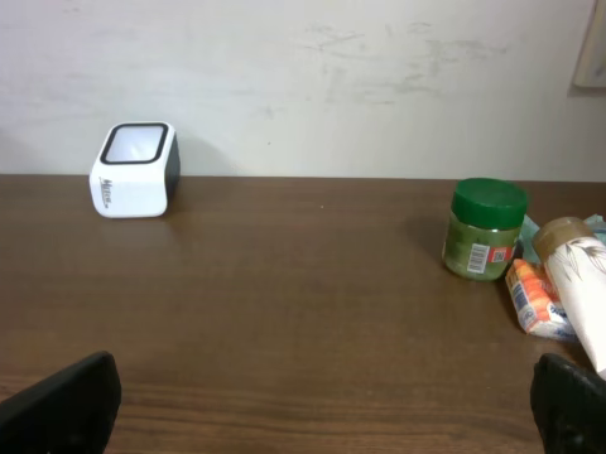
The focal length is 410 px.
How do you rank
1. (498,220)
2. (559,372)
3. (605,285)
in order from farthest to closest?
1. (498,220)
2. (605,285)
3. (559,372)

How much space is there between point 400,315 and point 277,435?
150 millimetres

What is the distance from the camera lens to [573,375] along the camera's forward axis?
78 millimetres

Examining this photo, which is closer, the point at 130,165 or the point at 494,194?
the point at 494,194

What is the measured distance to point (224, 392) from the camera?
29.4 centimetres

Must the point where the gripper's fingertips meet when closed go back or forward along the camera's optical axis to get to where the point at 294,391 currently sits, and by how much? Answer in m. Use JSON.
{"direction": "forward", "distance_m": 0.198}

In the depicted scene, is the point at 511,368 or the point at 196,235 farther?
the point at 196,235

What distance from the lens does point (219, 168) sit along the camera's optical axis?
63.3 cm

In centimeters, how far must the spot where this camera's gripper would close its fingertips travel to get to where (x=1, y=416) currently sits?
5.9

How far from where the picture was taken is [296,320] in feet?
1.166

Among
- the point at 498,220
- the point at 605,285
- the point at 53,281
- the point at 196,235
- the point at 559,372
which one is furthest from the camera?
the point at 196,235

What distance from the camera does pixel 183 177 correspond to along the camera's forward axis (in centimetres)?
64.1

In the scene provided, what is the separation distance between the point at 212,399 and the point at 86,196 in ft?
1.365

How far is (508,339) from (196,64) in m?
0.499

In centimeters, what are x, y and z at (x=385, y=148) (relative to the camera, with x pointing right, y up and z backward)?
(12.2, 11.7, -60.0)

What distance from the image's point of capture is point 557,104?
54.9 cm

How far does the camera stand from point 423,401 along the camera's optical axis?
282 millimetres

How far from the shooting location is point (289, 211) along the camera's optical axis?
1.749ft

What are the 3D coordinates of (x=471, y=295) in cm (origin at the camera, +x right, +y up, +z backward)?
(15.9, -6.5, -37.9)

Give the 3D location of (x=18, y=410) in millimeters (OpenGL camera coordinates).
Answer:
(-47, -30, -69)

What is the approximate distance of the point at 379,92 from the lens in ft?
1.840

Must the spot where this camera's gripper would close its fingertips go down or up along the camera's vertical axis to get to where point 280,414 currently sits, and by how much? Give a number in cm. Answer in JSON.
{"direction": "down", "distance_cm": 9.2}

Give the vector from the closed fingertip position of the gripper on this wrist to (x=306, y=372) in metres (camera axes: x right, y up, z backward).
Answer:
(-0.001, -0.075, -0.213)

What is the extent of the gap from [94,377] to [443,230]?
0.450 m

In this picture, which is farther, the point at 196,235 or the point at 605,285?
the point at 196,235

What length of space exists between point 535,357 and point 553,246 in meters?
0.098

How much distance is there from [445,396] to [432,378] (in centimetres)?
1.6
